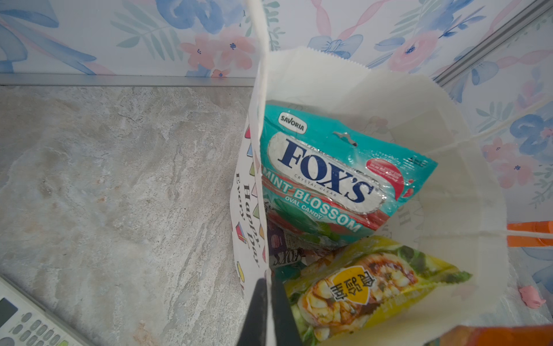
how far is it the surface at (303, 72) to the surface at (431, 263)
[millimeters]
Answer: 152 mm
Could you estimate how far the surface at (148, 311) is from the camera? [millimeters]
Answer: 275 mm
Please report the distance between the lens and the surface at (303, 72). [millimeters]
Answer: 141 mm
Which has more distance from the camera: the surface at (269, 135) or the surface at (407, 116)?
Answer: the surface at (407, 116)
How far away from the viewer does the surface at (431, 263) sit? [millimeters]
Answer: 131 mm
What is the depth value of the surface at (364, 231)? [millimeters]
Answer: 162 mm
